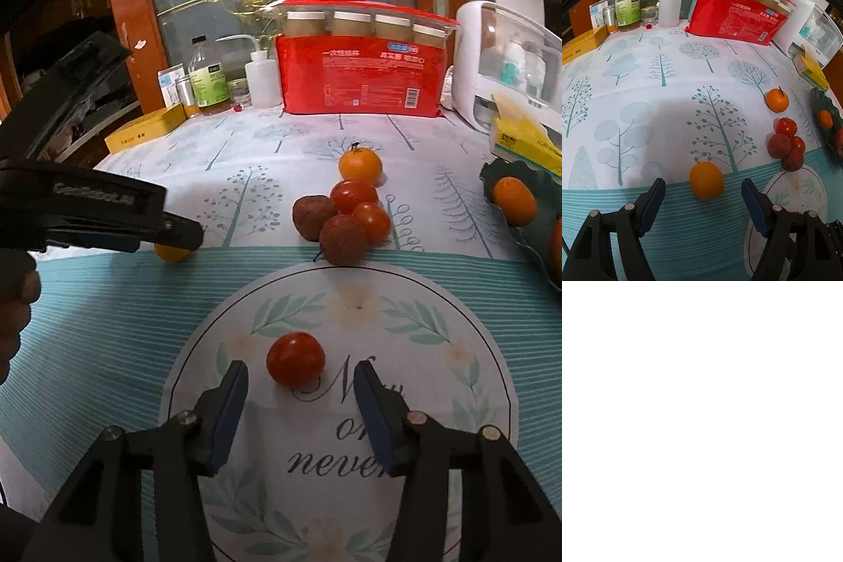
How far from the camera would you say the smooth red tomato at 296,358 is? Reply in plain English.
The camera depth at the smooth red tomato at 296,358 is 11.3 centimeters.
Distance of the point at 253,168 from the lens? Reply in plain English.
The distance between the lens and the point at 253,168 is 27.3 centimeters.
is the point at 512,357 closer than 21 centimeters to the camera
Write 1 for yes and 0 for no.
1
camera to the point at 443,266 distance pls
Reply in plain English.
Looking through the camera, the point at 443,266 is about 15.8 centimeters away.
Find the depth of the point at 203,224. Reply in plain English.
Looking through the camera, the point at 203,224 is about 22.1 centimeters away.
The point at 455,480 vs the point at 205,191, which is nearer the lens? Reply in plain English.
Of the two, the point at 455,480 and the point at 205,191, the one nearest the camera is the point at 455,480.
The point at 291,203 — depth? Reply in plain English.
Relative to the camera, the point at 291,203 sits at a depth of 22.1 centimeters.
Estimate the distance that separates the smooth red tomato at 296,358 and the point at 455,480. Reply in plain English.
A string stretched from the smooth red tomato at 296,358 to the point at 455,480 would measure 10.4 centimeters.
